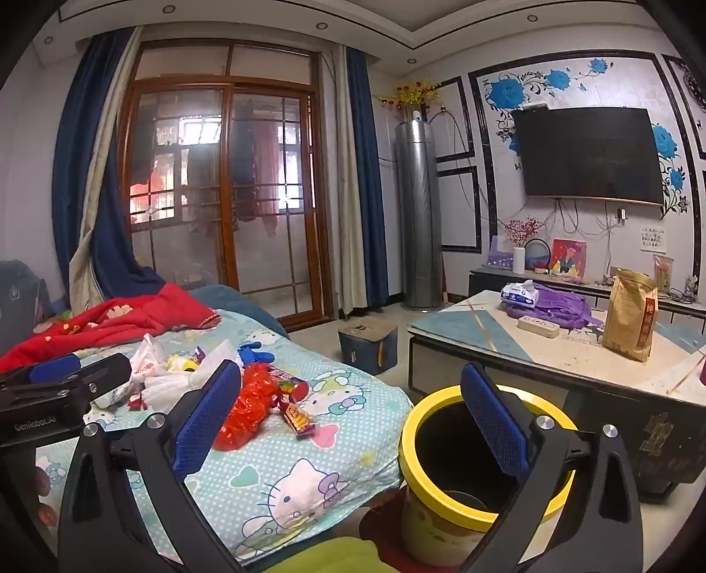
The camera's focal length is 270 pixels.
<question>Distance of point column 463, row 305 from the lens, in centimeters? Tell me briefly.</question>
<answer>From the lens, point column 463, row 305 is about 113.2 centimeters away.</answer>
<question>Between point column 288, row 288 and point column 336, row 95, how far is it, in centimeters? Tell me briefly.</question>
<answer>Point column 336, row 95 and point column 288, row 288 are 180.5 centimeters apart.</answer>
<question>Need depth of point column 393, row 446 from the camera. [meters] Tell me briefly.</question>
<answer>Point column 393, row 446 sits 0.277 meters from the camera.</answer>
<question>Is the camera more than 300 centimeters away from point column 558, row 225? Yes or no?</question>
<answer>no</answer>
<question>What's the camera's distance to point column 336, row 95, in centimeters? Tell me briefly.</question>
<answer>The camera sees point column 336, row 95 at a depth of 197.6 centimeters.</answer>
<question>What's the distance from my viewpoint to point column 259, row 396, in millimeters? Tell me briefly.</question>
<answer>From the lens, point column 259, row 396 is about 276 millimeters away.</answer>
